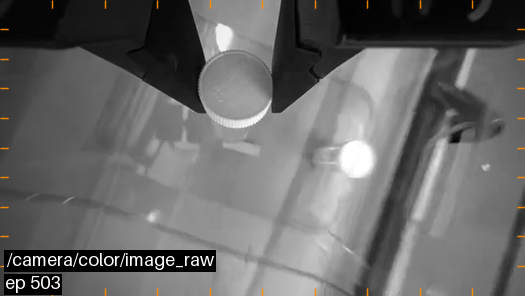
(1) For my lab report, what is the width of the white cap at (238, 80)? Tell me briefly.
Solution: I'd put it at 2.4 cm.
